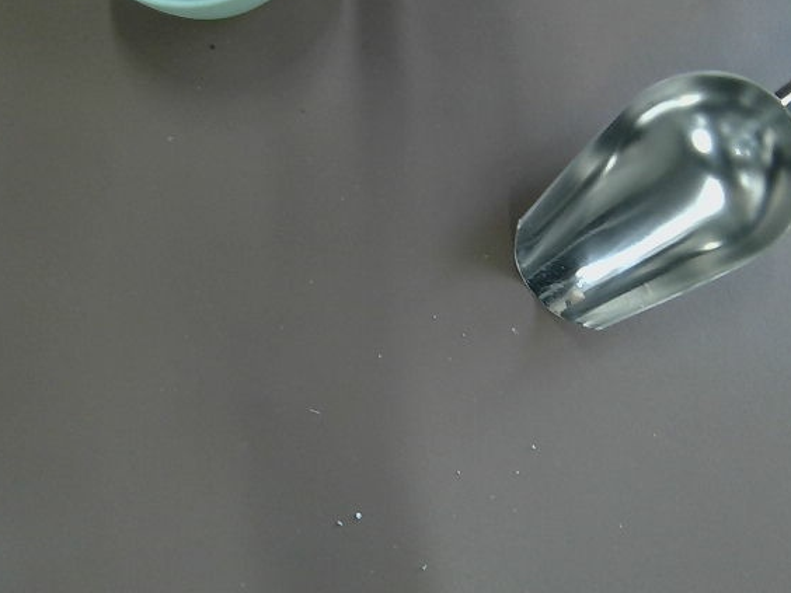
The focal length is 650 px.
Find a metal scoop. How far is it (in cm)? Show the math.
Pixel: (666, 201)
Edges: (632, 101), (771, 245)
Apparent span = √((771 - 632)² + (245 - 101)²) = 200 px
True span ≈ 9.7 cm
Distance = focal length · true span / apparent span = 650 · 9.7 / 200 = 31.5 cm
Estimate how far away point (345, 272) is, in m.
0.361
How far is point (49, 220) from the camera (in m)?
0.372
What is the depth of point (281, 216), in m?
0.365
